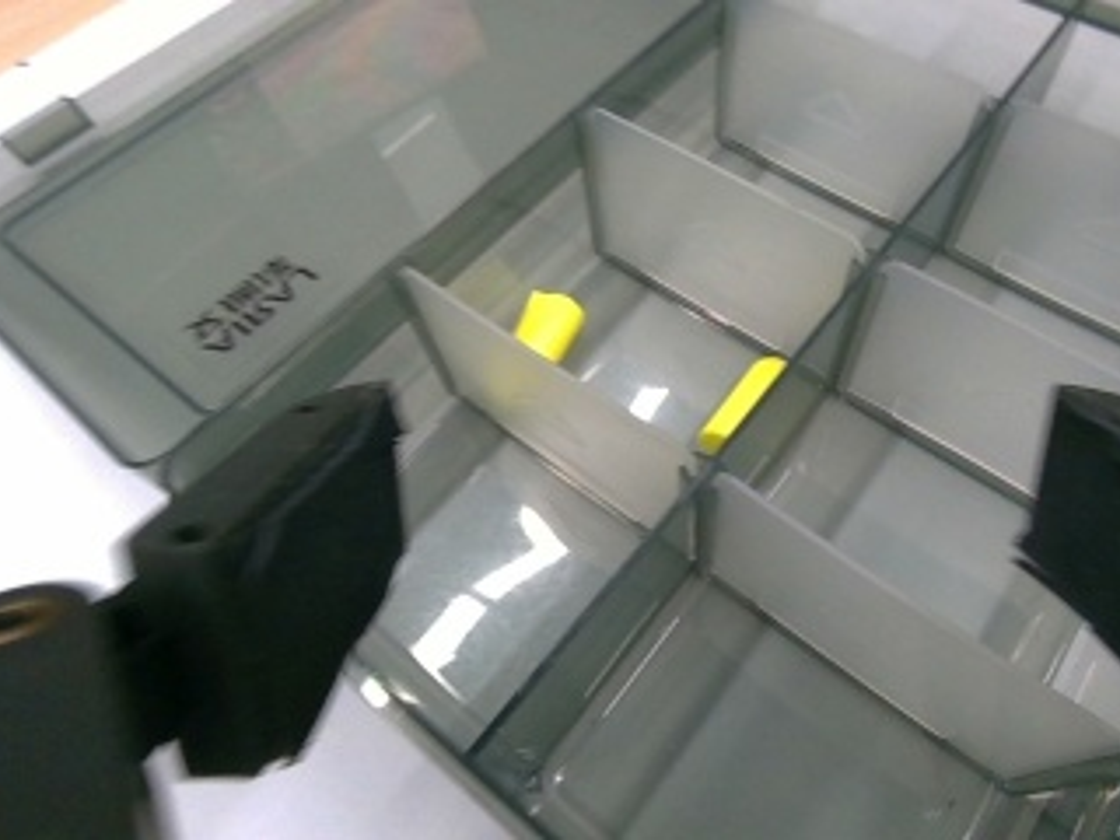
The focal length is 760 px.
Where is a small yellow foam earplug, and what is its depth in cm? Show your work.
Pixel: (554, 316)
Opposite edges: (526, 312), (576, 337)
Apparent size = √((576 − 526)² + (337 − 312)²) = 56 px
Physical size ≈ 1.2 cm
Depth = focal length × physical size / apparent size = 760 × 1.2 / 56 = 16.3 cm
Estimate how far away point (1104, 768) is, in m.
0.091
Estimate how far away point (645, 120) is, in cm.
17.3
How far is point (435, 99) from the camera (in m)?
0.210
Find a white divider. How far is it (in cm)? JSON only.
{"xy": [981, 705], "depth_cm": 10.5}
